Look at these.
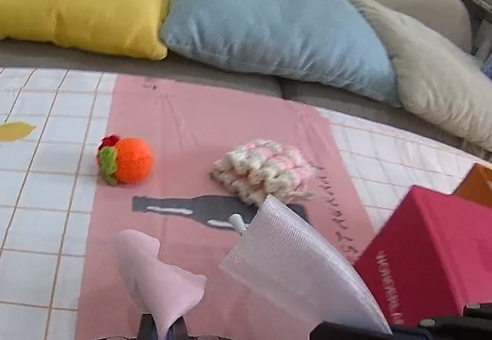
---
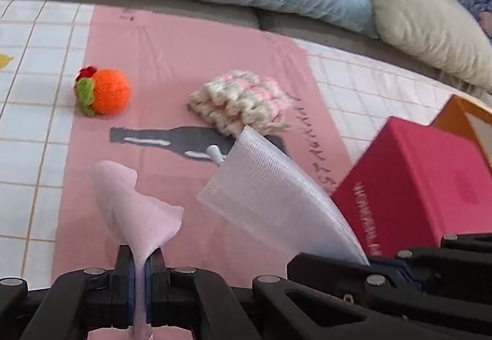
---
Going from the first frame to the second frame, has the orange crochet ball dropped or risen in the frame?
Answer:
risen
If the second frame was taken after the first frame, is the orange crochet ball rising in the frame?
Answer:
yes
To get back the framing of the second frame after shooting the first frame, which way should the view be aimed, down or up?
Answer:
down
